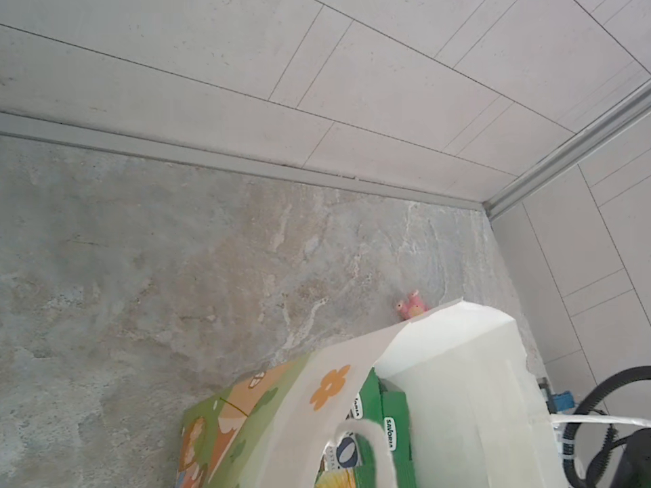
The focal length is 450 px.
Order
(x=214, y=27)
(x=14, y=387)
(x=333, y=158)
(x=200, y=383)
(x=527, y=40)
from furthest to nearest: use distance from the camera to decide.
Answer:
1. (x=333, y=158)
2. (x=527, y=40)
3. (x=214, y=27)
4. (x=200, y=383)
5. (x=14, y=387)

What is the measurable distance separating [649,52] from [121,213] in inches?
28.34

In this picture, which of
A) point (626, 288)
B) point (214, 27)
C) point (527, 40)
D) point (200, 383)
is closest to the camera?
point (200, 383)

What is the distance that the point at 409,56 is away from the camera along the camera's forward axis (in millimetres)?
535

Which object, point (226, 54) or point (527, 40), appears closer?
point (226, 54)

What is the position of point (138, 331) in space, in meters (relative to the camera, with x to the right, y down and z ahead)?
(-0.160, 0.075, 0.416)

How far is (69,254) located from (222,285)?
0.130 m

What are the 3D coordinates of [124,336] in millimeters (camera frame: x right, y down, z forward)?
(-168, 76, 409)

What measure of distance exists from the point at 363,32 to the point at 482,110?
0.244 meters

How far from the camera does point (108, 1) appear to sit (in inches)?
16.44

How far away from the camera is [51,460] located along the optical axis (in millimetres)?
340

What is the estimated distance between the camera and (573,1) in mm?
523

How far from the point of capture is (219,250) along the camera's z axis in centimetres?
50.0

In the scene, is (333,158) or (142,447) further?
(333,158)

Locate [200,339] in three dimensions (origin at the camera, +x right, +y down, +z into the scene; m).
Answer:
(-0.115, 0.087, 0.441)

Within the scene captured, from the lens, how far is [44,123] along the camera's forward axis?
1.523 ft

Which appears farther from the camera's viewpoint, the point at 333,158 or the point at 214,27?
the point at 333,158

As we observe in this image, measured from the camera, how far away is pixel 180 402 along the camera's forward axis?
404 millimetres

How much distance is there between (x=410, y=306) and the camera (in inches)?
23.46

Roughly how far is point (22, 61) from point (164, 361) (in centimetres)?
26.3

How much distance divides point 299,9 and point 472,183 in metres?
0.484

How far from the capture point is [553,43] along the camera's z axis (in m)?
0.569

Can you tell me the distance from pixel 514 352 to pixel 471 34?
1.304ft
